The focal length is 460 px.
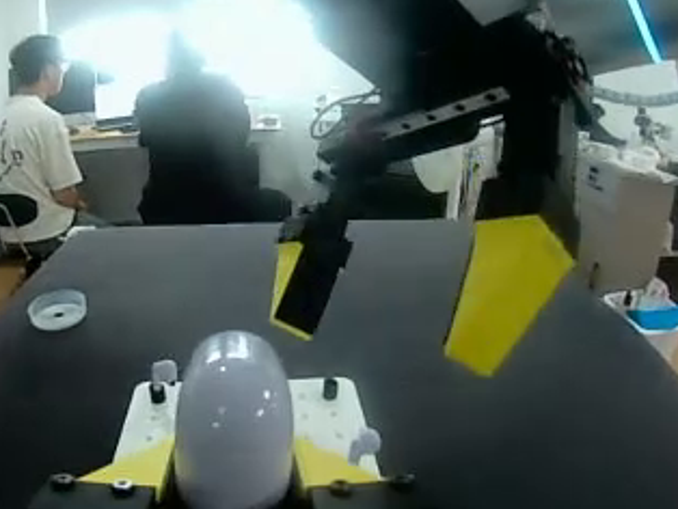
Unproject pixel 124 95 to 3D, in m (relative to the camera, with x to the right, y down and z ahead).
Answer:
(-1.184, -0.931, 2.275)

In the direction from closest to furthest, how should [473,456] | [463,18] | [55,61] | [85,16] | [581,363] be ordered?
[463,18] → [473,456] → [581,363] → [55,61] → [85,16]

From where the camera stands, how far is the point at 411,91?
6.86 inches

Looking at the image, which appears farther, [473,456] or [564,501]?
[473,456]

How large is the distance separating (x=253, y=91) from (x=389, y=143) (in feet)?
8.283

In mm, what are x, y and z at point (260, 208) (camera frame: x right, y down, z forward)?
(-282, -169, 1623)

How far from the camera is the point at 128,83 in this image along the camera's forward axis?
92.07 inches

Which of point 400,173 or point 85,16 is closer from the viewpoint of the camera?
point 400,173

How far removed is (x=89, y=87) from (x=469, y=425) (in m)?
2.499

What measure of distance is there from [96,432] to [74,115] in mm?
2422

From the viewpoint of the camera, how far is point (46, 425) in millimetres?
249

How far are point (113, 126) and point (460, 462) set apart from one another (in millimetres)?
2293

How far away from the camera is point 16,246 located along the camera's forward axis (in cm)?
139.9

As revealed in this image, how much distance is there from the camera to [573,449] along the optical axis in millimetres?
269

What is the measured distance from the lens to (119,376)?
313mm

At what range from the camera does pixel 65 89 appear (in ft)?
6.725

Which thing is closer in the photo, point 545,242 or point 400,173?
point 545,242

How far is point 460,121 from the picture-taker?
0.165 metres

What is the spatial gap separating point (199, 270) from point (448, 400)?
31.6cm

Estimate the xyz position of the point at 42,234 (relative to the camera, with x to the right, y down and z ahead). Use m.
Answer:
(-1.051, -0.082, 1.376)

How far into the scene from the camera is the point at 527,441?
0.279 metres

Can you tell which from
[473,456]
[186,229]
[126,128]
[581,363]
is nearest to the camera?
[473,456]

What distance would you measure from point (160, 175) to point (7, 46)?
188.5cm
